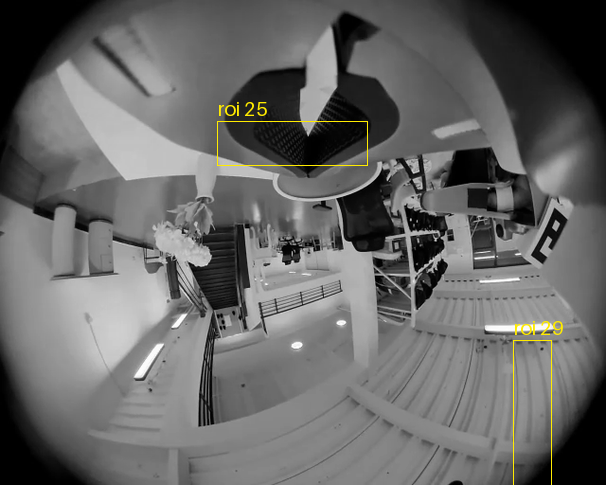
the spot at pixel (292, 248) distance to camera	17.0 feet
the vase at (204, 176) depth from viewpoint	1.0 feet
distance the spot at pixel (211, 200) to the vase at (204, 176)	0.2 feet
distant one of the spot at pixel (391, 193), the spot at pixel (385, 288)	the spot at pixel (385, 288)
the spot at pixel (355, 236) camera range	4.6 feet
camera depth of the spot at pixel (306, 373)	10.5 feet
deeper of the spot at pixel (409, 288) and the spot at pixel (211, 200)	the spot at pixel (409, 288)
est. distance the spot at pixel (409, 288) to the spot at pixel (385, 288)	0.9 feet
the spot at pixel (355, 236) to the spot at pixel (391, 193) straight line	1.7 feet
